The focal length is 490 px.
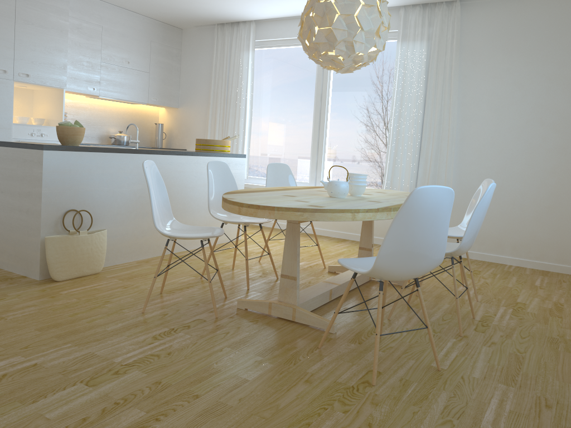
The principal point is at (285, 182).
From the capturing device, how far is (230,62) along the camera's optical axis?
264 inches

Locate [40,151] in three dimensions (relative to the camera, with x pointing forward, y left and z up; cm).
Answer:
(341, 169, 22)

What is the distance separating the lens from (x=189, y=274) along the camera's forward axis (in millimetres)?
3866

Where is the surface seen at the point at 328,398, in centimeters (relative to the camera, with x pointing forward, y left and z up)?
(204, -18, -89)

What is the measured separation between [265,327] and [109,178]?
1.88 meters

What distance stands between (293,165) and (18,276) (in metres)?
3.66

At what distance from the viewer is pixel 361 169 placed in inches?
234

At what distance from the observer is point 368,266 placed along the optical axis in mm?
2508

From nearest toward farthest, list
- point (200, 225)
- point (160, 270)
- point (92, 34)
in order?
point (160, 270), point (200, 225), point (92, 34)

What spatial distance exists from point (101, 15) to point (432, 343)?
5.49m

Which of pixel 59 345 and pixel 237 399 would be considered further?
pixel 59 345

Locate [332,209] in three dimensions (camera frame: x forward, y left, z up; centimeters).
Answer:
(257, -24, -14)

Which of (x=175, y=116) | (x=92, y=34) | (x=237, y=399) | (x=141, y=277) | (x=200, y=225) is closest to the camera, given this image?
(x=237, y=399)

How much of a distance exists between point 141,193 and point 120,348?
1966 millimetres

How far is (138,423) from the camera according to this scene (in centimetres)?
177

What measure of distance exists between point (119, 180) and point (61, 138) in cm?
55

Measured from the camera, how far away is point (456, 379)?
90.5 inches

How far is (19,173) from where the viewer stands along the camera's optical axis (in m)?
3.54

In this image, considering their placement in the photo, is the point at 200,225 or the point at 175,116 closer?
the point at 200,225

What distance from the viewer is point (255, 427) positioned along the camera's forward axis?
179cm

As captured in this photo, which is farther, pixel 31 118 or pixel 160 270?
pixel 31 118

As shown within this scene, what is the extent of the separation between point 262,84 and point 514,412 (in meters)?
5.30

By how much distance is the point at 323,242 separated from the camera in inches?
223
